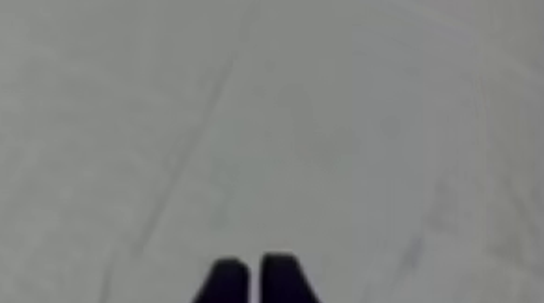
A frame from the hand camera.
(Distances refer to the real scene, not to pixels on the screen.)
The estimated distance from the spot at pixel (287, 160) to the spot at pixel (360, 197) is 1.5 in.
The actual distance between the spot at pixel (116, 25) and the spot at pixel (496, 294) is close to 9.3 in.
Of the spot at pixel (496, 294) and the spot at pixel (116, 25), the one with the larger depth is the spot at pixel (116, 25).
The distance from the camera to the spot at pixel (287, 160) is 13.5 in.
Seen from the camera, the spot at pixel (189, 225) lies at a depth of 12.1 in.
